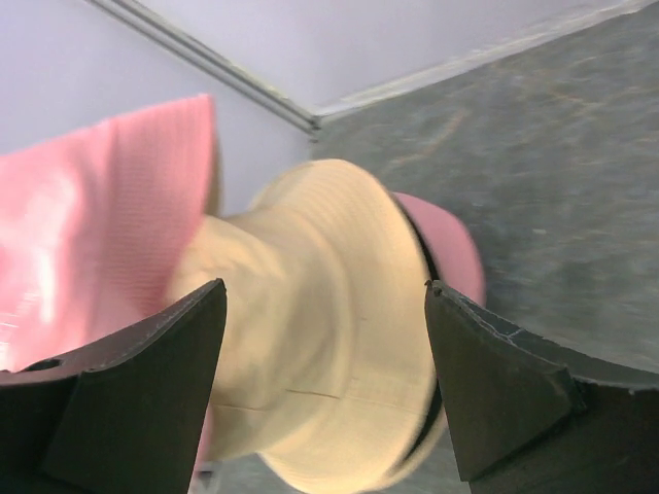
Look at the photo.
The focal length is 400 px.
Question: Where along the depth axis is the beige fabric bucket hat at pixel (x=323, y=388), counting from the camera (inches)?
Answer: The camera is separated from the beige fabric bucket hat at pixel (x=323, y=388) by 9.5in.

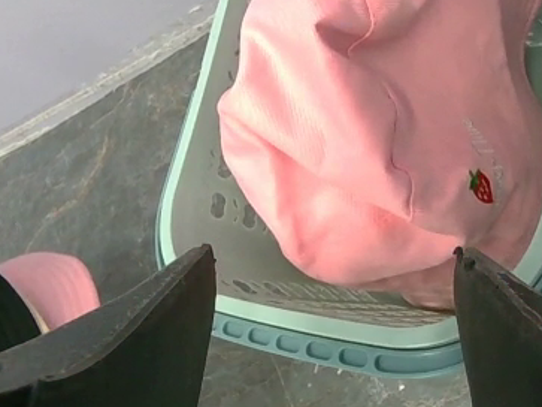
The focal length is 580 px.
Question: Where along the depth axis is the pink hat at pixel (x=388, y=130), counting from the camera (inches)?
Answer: The camera is separated from the pink hat at pixel (x=388, y=130) by 8.6in.

